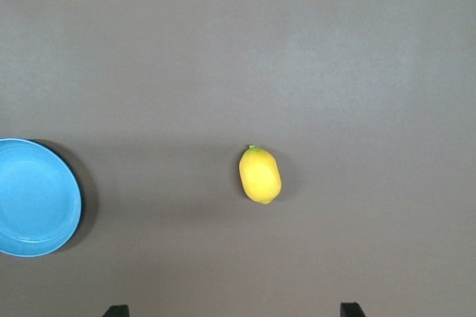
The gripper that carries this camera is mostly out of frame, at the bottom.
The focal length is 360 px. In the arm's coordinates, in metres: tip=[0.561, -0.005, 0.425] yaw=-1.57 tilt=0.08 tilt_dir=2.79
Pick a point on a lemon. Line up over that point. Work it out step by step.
Lemon: pixel (260, 175)
Going straight down, the gripper lands at: (256, 171)
Offset right in the picture: about 0.006 m
Offset up in the picture: about -0.006 m
Picture right, in the arm's axes = (cos(yaw), sin(yaw)) = (cos(-1.57), sin(-1.57)) = (0.001, -1.000)
Picture up, in the arm's axes = (-sin(yaw), cos(yaw)) = (1.000, 0.001)
Move = offset right * picture right + offset up * picture up = 0.006 * (0.001, -1.000) + (-0.006) * (1.000, 0.001) = (-0.006, -0.006) m
New position = tip + move = (0.561, -0.005) + (-0.006, -0.006) = (0.555, -0.011) m
Distance to move = sqrt((-0.006)^2 + (-0.006)^2) = 0.008 m
Lined up to begin with (within 0.02 m)? 0.008 < 0.02, so yes
